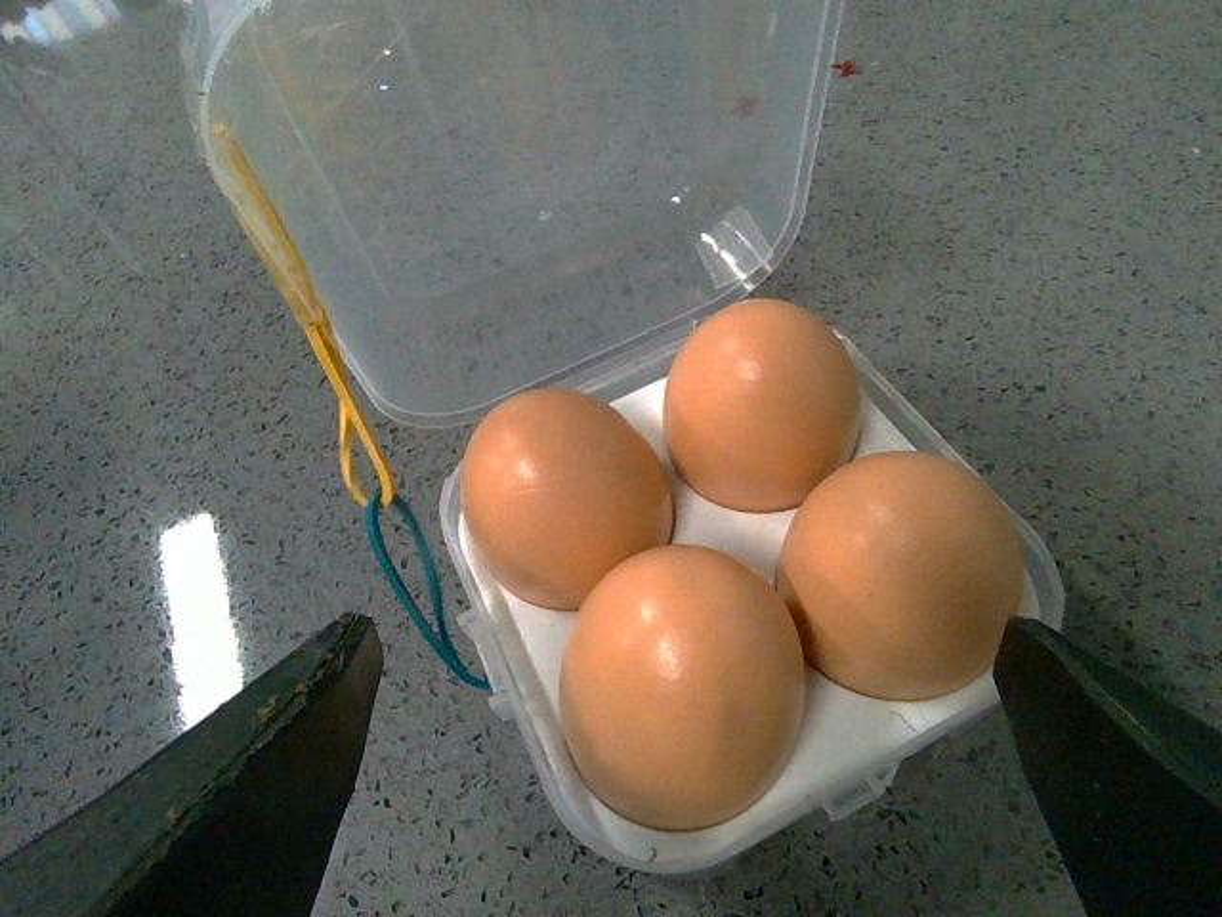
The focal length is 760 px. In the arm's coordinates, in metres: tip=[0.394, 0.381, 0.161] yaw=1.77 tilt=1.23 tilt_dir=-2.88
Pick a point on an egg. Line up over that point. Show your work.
Egg: at (686, 677)
Where the gripper would land: (680, 685)
Error right in the image: about 0.000 m
Error up in the image: about 0.001 m
Image right, in the arm's axes = (cos(yaw), sin(yaw)) = (cos(1.77), sin(1.77)) = (-0.198, 0.980)
Image up, in the arm's axes = (-sin(yaw), cos(yaw)) = (-0.980, -0.198)
Move = error right * image right + error up * image up = 0.000 * (-0.198, 0.980) + 0.001 * (-0.980, -0.198) = (-0.001, 0.000) m
New position = tip + move = (0.394, 0.381) + (-0.001, 0.000) = (0.393, 0.381) m
Length of the move = sqrt((-0.001)^2 + 0.000^2) = 0.001 m
Lined up before moving (within 0.02 m)? 0.001 < 0.02, so yes
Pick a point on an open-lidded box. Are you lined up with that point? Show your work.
Open-lidded box: at (869, 747)
Where the gripper would land: (680, 685)
Error right in the image: about 0.028 m
Error up in the image: about -0.003 m
Image right, in the arm's axes = (cos(yaw), sin(yaw)) = (cos(1.77), sin(1.77)) = (-0.198, 0.980)
Image up, in the arm's axes = (-sin(yaw), cos(yaw)) = (-0.980, -0.198)
Move = error right * image right + error up * image up = 0.028 * (-0.198, 0.980) + (-0.003) * (-0.980, -0.198) = (-0.003, 0.028) m
New position = tip + move = (0.394, 0.381) + (-0.003, 0.028) = (0.391, 0.409) m
Length of the move = sqrt((-0.003)^2 + 0.028^2) = 0.028 m
Lined up (within 0.02 m)? 0.028 >= 0.02, so no
